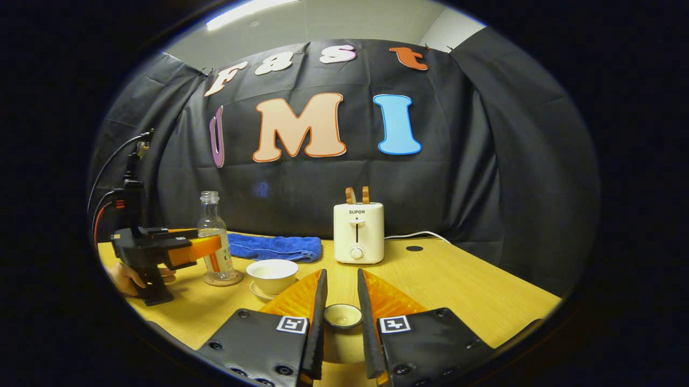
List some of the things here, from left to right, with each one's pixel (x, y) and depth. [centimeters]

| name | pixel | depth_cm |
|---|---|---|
| purple letter U | [215, 124] | 59.0 |
| clear glass bottle | [220, 271] | 24.4 |
| white bowl | [272, 276] | 25.4 |
| blue towel | [308, 249] | 44.9 |
| orange letter M | [319, 116] | 60.8 |
| white toaster | [358, 237] | 39.8 |
| blue letter I | [399, 139] | 59.4 |

